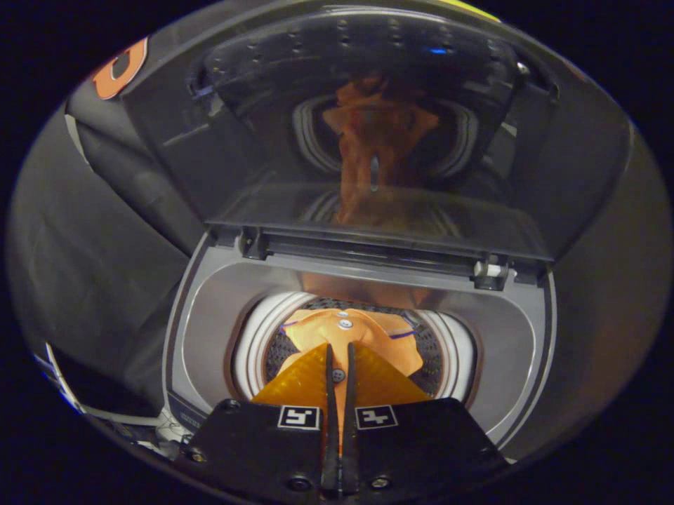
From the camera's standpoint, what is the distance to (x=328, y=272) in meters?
0.182

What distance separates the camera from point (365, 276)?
0.574 ft

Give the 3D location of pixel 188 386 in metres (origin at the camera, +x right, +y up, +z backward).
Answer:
(-0.155, -0.156, -0.150)

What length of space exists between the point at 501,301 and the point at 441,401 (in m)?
0.119

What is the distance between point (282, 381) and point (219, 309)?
0.549 feet

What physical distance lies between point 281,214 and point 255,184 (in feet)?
0.120

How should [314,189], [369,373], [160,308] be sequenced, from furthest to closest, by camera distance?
[160,308] > [314,189] > [369,373]

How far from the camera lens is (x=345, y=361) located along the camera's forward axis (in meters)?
0.120

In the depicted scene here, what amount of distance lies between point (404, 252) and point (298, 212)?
9.3cm

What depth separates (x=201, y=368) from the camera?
17.7 centimetres

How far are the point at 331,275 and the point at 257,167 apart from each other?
0.111 m

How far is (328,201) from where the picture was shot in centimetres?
15.5

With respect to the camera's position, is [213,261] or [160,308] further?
[160,308]

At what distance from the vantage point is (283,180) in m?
0.144

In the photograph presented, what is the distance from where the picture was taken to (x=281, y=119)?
10.3cm

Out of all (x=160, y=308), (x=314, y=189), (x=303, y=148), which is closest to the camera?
(x=303, y=148)

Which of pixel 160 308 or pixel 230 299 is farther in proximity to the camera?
pixel 160 308

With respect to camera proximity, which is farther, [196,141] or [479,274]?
[479,274]

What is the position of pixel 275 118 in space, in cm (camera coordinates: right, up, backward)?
(-3.5, 8.7, -10.2)

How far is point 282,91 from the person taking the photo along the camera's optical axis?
0.277 ft

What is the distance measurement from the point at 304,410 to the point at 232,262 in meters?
0.185

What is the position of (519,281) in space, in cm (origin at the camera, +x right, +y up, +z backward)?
(14.9, -2.7, -13.9)

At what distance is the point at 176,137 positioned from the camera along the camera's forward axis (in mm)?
114
